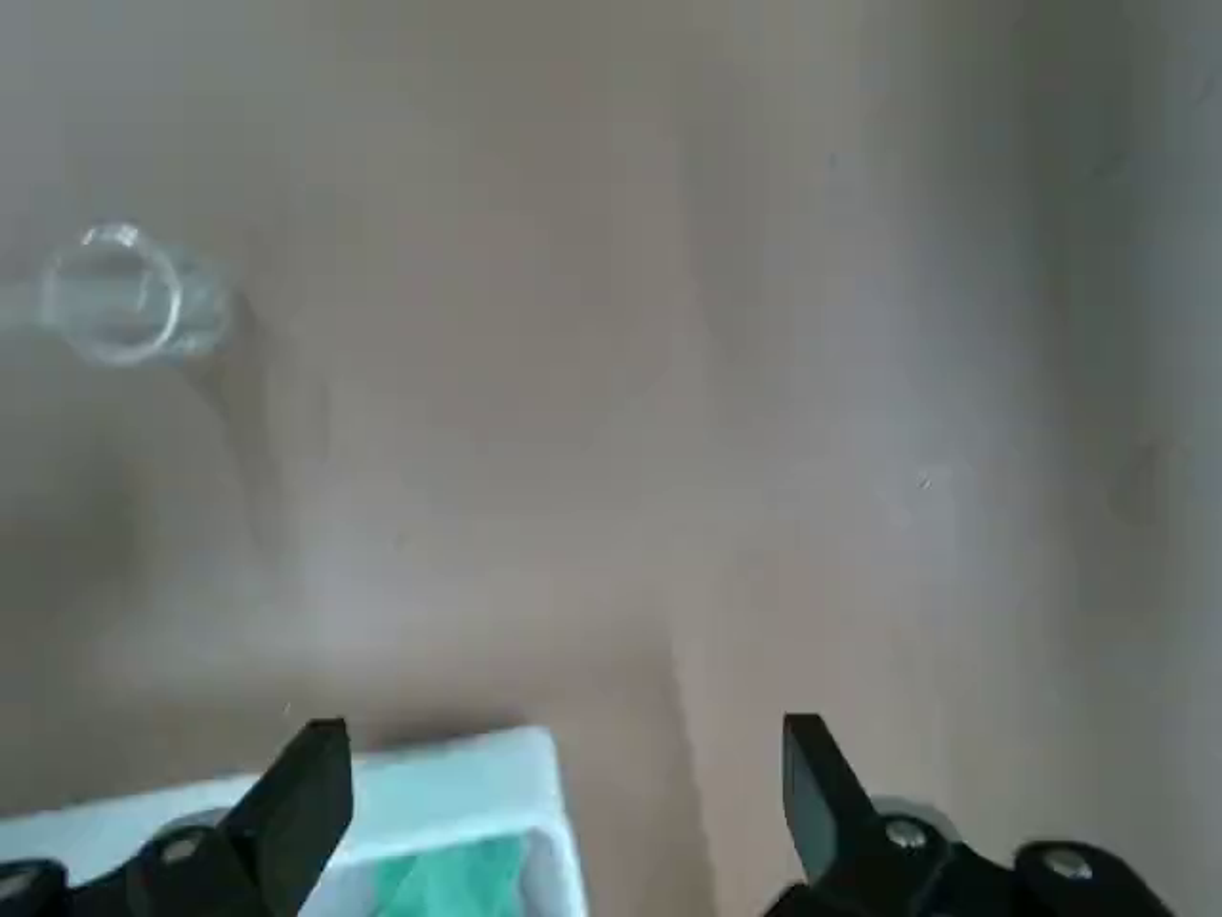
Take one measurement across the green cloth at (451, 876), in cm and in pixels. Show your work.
True size ≈ 7.4 cm
Endpoints: (377, 876), (520, 876)
Size in the image = 520 - 377 = 143 px
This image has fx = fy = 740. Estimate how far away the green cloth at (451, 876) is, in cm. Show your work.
Depth = focal length · true size / size in the image = 740 · 7.4 / 143 = 38.3 cm
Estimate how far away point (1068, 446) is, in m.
0.385
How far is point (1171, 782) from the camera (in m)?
0.420
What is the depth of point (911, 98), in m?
0.351
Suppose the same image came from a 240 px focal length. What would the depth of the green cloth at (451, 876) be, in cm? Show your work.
Depth = focal length · true size / size in the image = 240 · 7.4 / 143 = 12.4 cm
